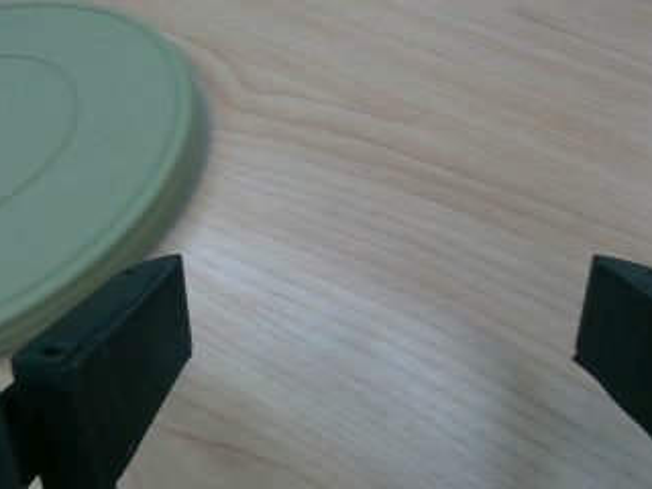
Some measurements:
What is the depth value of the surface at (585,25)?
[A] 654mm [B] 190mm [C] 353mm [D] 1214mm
B
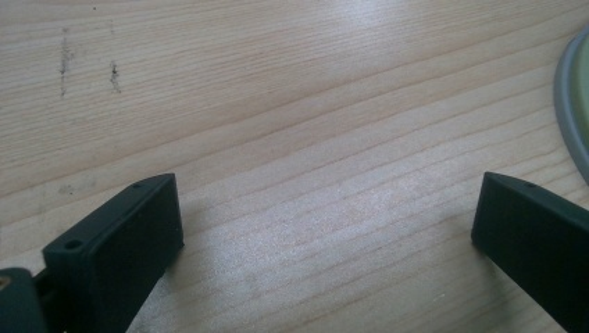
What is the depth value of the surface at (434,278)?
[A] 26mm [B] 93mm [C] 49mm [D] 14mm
B
